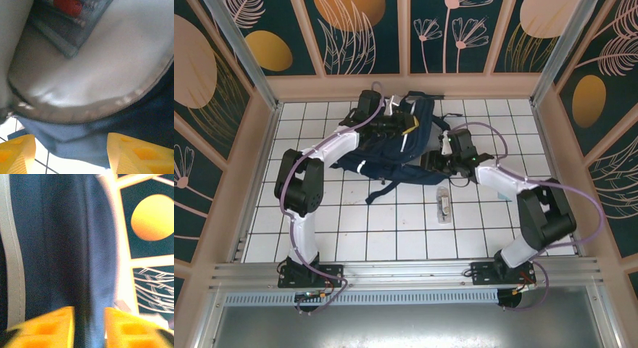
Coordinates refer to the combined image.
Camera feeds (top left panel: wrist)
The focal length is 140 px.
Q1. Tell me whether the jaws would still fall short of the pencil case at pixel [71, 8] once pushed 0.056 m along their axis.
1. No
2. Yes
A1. 2. Yes

